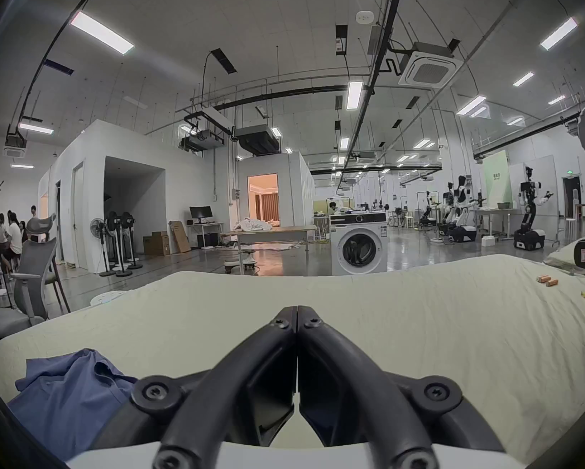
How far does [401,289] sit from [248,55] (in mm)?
6220

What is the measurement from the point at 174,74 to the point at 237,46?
2196 mm

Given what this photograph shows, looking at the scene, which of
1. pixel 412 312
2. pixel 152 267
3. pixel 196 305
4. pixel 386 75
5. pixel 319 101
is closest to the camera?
pixel 412 312

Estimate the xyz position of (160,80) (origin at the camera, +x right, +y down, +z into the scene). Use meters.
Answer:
(-4.125, -4.629, 4.141)

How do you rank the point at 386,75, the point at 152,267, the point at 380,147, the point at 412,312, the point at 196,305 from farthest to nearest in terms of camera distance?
the point at 380,147 → the point at 386,75 → the point at 152,267 → the point at 196,305 → the point at 412,312

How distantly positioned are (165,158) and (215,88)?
9.724 feet

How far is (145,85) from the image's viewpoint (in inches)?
161.92

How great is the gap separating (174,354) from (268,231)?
172.0cm

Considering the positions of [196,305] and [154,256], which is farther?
[154,256]

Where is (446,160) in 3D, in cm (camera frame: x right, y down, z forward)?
(535.5, -244.5, 537.5)

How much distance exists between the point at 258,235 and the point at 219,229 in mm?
5124

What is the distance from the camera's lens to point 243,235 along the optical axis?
82.69 inches

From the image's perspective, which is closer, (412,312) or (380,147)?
(412,312)

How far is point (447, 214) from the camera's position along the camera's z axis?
476.7 cm

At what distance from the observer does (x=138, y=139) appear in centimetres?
365.3

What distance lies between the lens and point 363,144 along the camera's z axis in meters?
8.439

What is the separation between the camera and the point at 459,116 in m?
4.753

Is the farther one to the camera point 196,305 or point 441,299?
point 196,305

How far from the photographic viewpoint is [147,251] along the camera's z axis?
475.4 centimetres

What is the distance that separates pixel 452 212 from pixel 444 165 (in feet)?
8.230

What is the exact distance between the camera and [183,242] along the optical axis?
16.983 ft

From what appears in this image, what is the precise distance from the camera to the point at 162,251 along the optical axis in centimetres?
464.7

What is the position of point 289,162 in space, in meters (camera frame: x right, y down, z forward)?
(-0.106, -2.549, 6.856)
